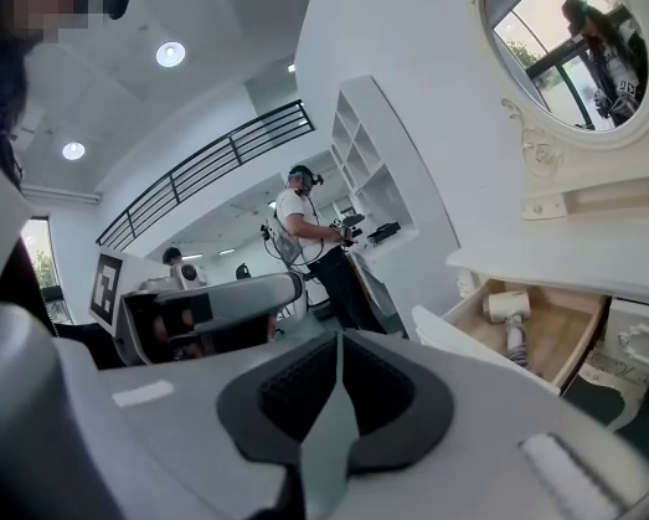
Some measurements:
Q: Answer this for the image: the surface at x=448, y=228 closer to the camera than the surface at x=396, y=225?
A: Yes.
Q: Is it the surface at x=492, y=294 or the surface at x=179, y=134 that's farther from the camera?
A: The surface at x=179, y=134.
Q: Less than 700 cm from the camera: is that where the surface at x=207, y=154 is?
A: Yes.
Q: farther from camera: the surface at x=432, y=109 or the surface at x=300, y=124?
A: The surface at x=300, y=124.
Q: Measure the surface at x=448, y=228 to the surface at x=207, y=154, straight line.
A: Around 428 cm.
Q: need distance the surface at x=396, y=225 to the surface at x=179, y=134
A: Around 482 cm.
